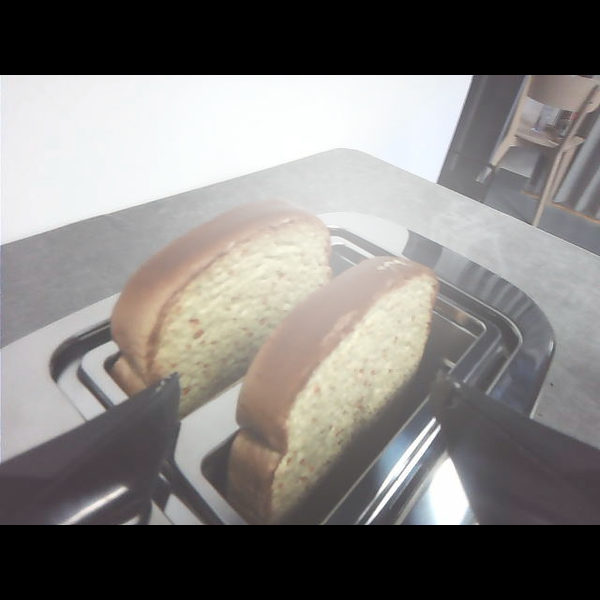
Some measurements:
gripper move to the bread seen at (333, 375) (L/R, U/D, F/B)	right: 0.3 inches, up: 0.2 inches, back: 0.2 inches
